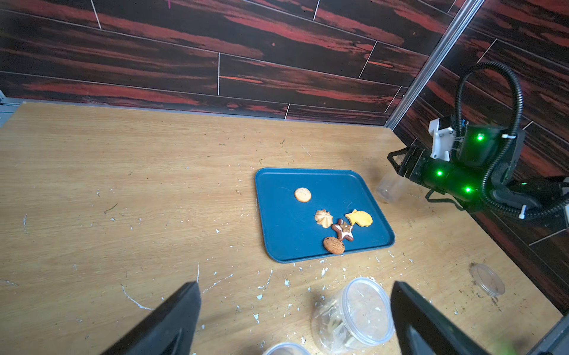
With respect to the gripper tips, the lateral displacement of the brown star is 4.3 inches to the right.
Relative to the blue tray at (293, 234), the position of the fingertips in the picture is lower.
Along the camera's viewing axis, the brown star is 16.7 inches out.
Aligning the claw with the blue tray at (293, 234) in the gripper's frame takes 0.2 inches to the right and 7.2 inches down.
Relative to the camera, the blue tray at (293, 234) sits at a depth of 15.6 inches.
